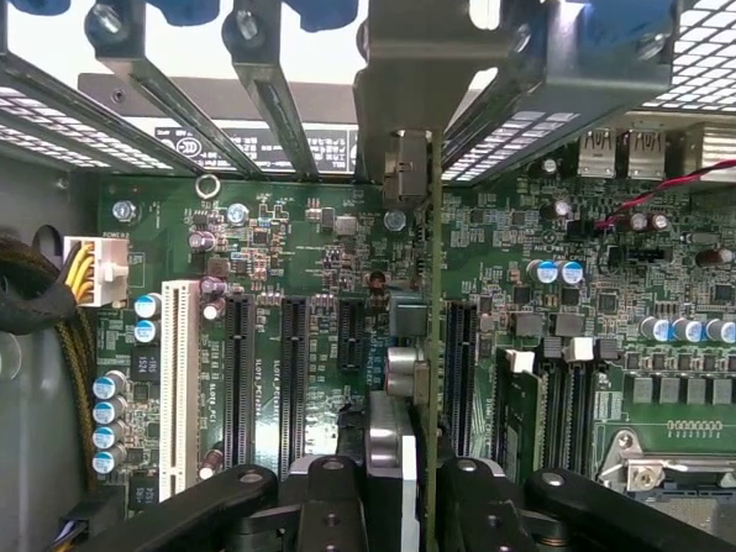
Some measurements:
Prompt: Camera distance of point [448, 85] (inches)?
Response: 3.4 in

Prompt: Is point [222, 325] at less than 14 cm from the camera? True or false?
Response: false

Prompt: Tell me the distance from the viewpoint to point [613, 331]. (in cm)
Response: 18.7 cm

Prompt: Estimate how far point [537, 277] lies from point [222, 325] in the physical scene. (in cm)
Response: 11.7 cm

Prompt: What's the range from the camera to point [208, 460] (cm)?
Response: 17.7 cm

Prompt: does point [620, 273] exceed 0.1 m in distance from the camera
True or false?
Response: true

